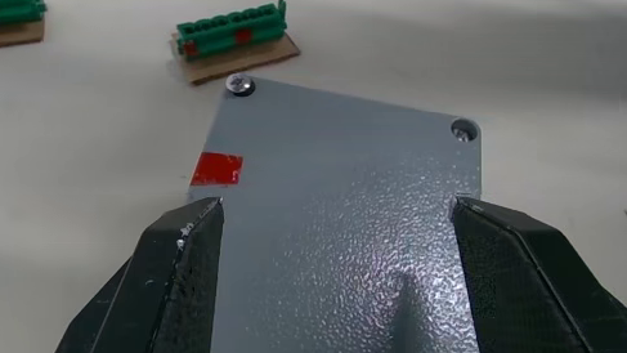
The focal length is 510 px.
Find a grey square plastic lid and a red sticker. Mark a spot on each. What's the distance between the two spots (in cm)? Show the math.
Grey square plastic lid: pixel (343, 293), depth: about 11.4 cm
Red sticker: pixel (216, 168), depth: about 13.2 cm
Gap across the image: about 4.2 cm
Depth gap = 13.2 - 11.4 = 1.8 cm
Total distance = sqrt(gap across the image^2 + depth gap^2) = sqrt(4.2^2 + 1.8^2) = 4.6 cm
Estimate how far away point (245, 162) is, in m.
0.134
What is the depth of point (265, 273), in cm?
11.5
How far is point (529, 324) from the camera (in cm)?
6.7
